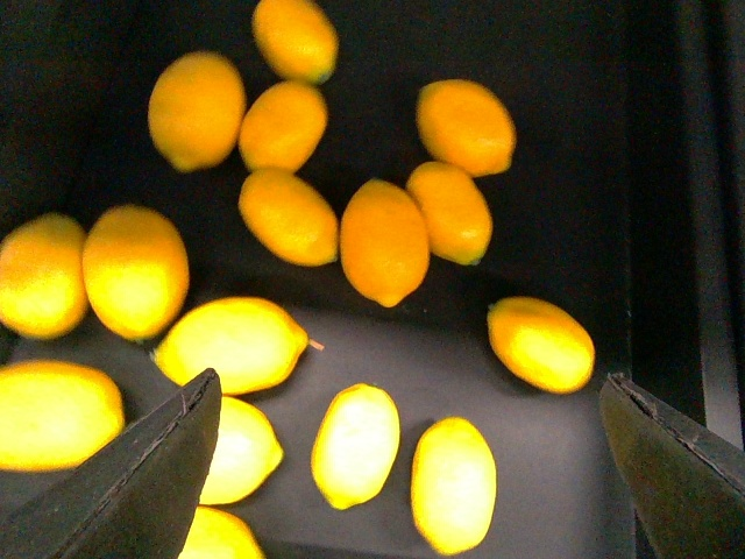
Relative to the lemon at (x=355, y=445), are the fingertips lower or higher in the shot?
Higher.

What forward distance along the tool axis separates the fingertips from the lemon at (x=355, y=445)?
Roughly 4.5 inches.

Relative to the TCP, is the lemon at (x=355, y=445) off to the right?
No.

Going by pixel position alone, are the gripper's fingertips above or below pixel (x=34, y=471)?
Above.

